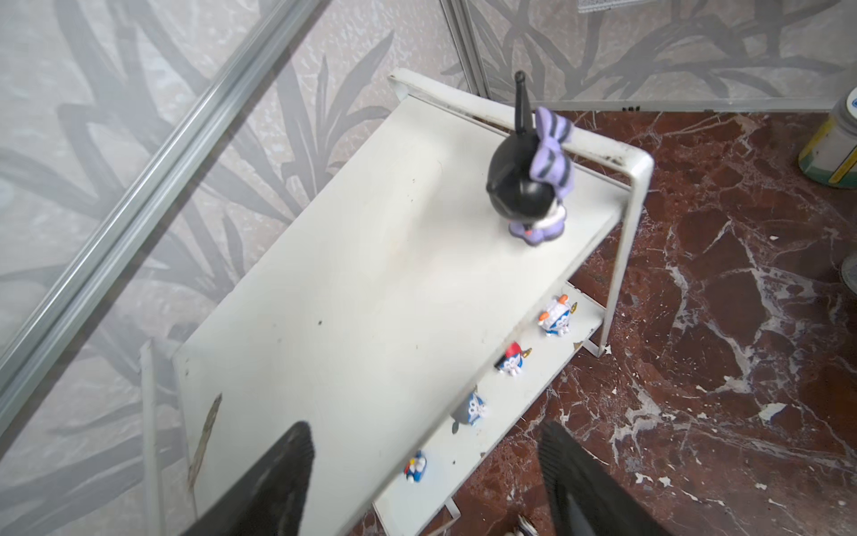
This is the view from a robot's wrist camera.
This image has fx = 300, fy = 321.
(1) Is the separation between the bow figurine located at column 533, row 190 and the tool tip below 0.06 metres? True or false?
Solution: False.
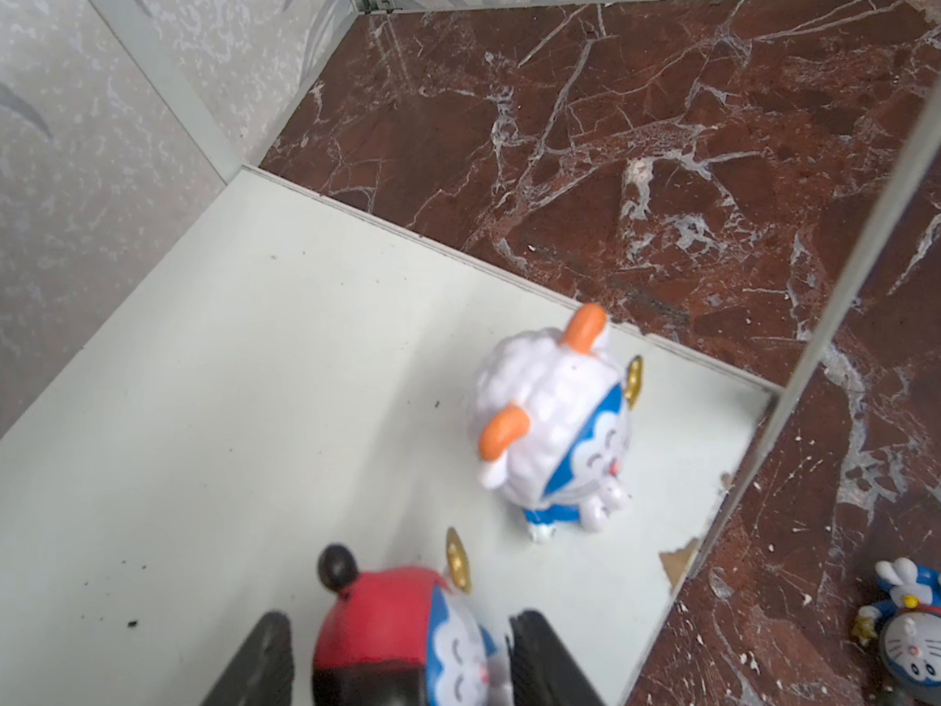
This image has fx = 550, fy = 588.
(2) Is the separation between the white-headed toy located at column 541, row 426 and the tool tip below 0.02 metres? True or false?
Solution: False.
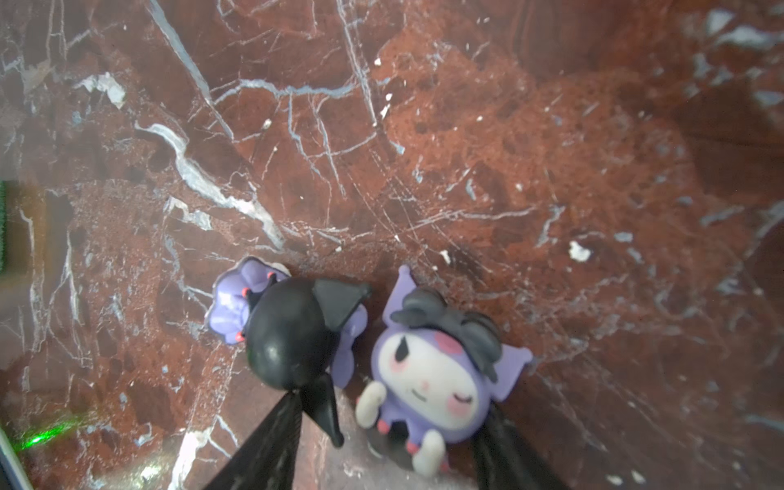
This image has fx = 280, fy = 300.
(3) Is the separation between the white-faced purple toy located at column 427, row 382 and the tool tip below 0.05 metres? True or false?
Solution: True.
